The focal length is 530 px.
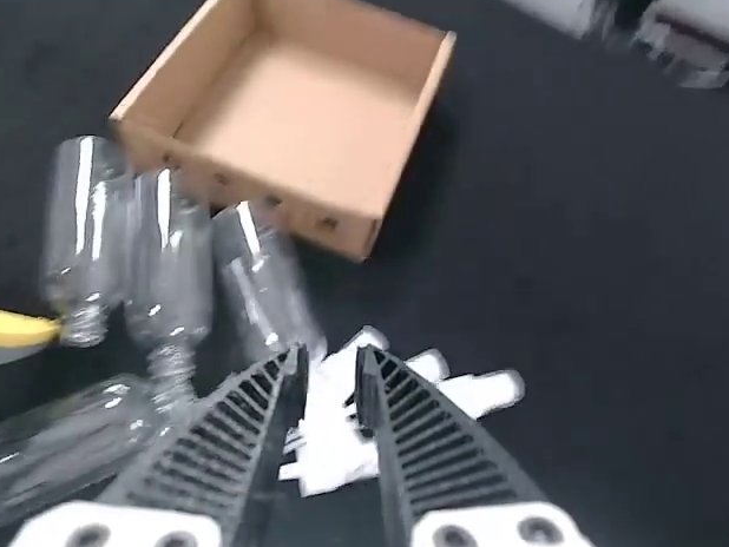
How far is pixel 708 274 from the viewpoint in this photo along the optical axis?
34.0 cm

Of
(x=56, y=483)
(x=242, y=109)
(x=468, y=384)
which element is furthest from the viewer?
(x=242, y=109)

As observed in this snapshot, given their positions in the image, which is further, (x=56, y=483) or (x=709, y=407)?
(x=709, y=407)

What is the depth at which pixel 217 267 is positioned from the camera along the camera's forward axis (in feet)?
1.003

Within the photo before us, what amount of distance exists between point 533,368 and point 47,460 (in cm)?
24.8

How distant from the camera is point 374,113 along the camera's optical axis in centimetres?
36.9

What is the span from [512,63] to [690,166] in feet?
0.477

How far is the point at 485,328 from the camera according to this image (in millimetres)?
307

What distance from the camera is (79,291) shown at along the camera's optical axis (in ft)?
0.874

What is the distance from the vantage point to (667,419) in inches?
11.70

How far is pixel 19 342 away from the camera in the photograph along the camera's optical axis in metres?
0.254

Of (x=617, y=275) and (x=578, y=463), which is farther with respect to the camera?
(x=617, y=275)

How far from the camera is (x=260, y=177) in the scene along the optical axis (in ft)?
0.940

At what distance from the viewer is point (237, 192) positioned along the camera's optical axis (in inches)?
12.09

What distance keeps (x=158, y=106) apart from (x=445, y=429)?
0.288 meters

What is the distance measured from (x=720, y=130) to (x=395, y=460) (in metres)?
0.421

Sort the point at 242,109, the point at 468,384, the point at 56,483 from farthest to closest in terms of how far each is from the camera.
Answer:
the point at 242,109 > the point at 468,384 > the point at 56,483

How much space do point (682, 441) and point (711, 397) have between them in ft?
0.111

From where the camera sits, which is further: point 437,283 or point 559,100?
point 559,100

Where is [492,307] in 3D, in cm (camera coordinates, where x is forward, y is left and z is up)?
(31.4, -7.5, -2.0)

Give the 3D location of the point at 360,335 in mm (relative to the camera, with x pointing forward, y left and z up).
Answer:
(296, 2, -34)

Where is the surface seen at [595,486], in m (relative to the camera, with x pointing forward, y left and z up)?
(0.278, -0.118, -0.109)

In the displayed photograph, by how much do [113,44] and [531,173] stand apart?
30.7cm
